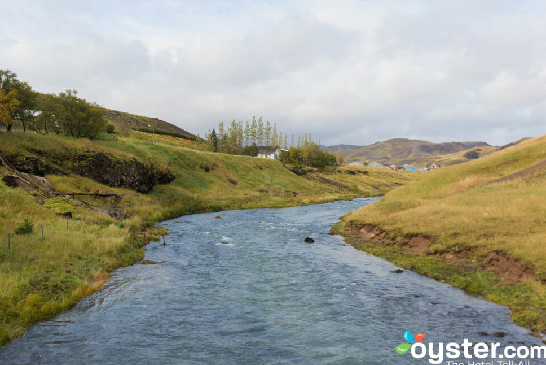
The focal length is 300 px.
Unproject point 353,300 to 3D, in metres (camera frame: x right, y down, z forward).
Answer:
(3.67, 5.39, 13.92)

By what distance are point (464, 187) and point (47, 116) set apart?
64.1 meters

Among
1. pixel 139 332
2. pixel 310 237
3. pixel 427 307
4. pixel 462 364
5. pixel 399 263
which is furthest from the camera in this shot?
pixel 310 237

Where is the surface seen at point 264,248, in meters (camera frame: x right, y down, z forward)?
(-0.67, 5.39, 24.81)

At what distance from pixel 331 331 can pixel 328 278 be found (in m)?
6.04

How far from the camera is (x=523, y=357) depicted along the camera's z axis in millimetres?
9135

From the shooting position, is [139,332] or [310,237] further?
[310,237]

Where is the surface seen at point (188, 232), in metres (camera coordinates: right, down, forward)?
(-8.87, 5.24, 31.61)

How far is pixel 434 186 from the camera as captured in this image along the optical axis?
131 ft

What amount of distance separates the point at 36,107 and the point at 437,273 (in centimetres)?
5384

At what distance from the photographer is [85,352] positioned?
951 centimetres

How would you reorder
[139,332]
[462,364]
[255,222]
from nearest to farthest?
1. [462,364]
2. [139,332]
3. [255,222]

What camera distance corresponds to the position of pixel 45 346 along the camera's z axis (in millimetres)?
9761

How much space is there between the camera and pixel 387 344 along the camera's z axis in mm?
10133

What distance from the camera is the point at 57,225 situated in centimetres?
2207

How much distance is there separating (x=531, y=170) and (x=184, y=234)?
35.9 m

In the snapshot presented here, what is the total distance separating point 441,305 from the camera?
512 inches

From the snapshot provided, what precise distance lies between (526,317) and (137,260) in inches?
816

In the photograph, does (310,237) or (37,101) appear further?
(37,101)

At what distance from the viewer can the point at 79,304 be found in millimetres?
13175

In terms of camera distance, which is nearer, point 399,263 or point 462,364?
point 462,364

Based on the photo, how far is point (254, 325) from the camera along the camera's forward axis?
38.0 ft

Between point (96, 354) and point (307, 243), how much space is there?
19530 millimetres
